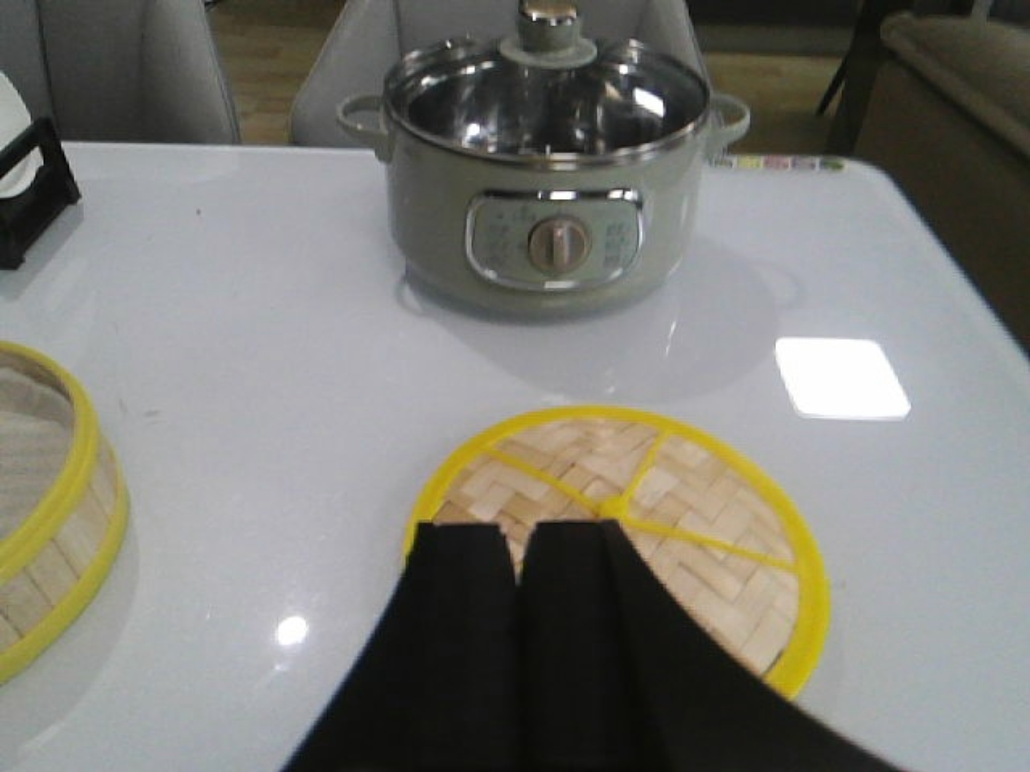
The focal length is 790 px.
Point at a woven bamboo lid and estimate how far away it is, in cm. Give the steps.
Pixel: (713, 526)
Endpoints: (462, 446), (827, 598)
Apparent size = √((827 − 462)² + (598 − 446)²) = 395 px
Actual size ≈ 21.4 cm
Distance = focal length × actual size / apparent size = 790 × 21.4 / 395 = 42.8 cm
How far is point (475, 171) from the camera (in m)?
0.511
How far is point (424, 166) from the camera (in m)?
0.533
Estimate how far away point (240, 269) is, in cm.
64.5
